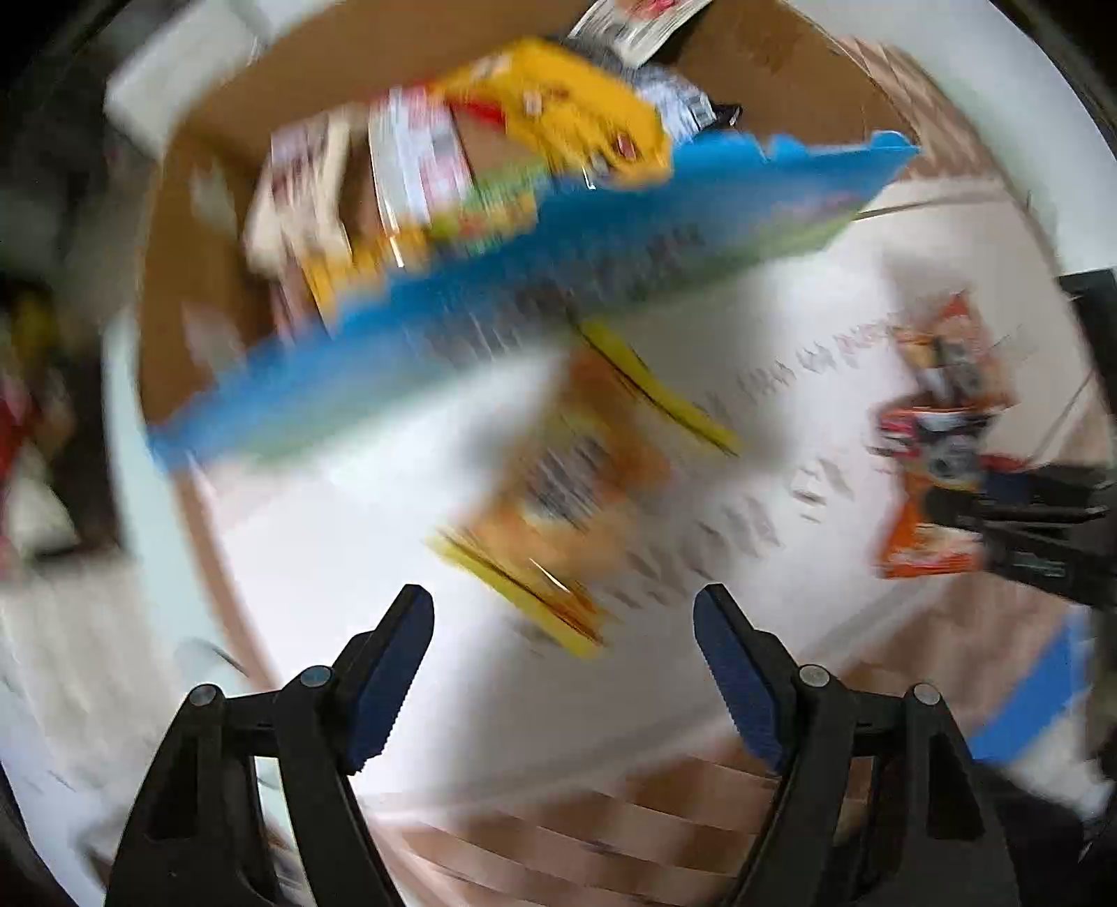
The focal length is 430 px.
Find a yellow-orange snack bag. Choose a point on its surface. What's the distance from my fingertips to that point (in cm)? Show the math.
Where the fingertips would meet: pixel (560, 586), depth ≈ 13.1 cm
Yellow-orange snack bag: pixel (614, 436), depth ≈ 20.1 cm
Forward = object depth - fingertip depth = 20.1 - 13.1 = 7.0 cm
Right of the fingertips ≈ 2.5 cm
Down from the fingertips ≈ -5.3 cm
Distance = √(forward² + right² + down²) = √(7.0² + 2.5² + (-5.3)²) = 9.1 cm
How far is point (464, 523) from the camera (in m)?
0.202
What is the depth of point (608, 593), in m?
0.199
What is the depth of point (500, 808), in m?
0.197
